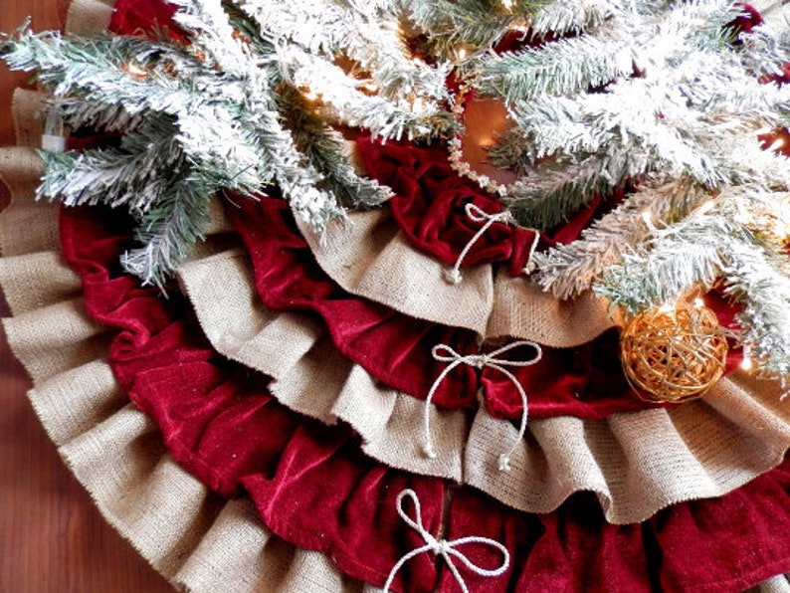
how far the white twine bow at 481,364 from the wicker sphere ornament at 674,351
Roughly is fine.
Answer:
185 mm
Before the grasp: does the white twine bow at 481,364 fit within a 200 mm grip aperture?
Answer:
yes
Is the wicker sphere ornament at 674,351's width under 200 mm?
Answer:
yes
